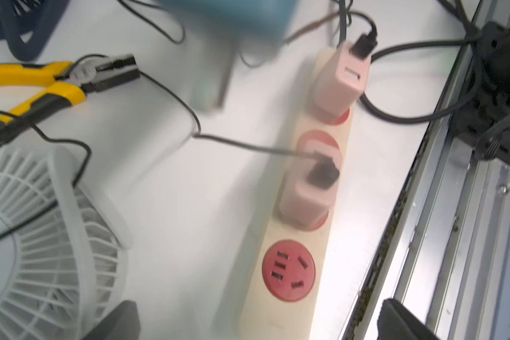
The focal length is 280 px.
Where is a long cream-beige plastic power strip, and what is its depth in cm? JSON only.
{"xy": [276, 323], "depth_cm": 17.5}
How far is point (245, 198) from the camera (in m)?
0.23
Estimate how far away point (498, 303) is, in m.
0.23
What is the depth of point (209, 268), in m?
0.21
